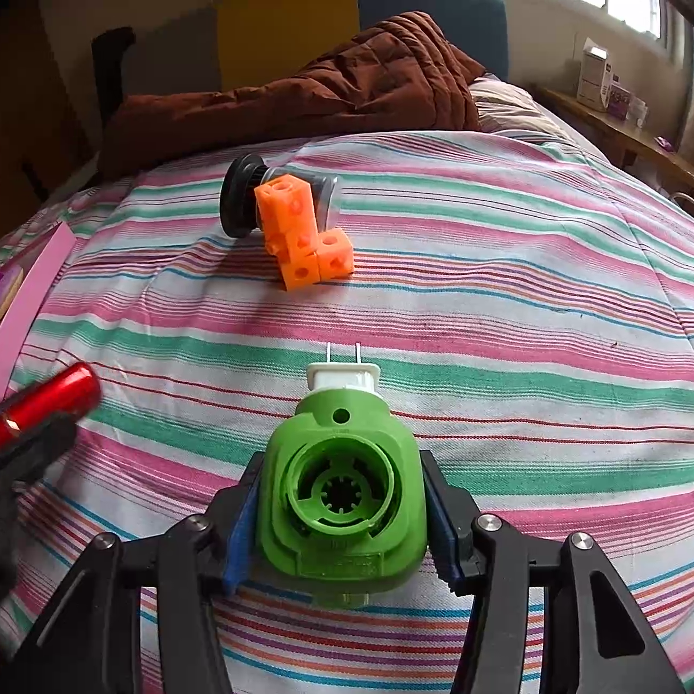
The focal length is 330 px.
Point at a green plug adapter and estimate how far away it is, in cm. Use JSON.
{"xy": [340, 521], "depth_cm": 7.8}
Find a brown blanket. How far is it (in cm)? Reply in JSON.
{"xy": [334, 95], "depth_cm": 26.9}
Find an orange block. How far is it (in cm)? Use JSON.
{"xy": [334, 254], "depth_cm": 16.5}
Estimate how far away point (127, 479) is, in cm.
12.1
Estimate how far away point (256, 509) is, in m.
0.09
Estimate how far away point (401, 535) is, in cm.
7.6
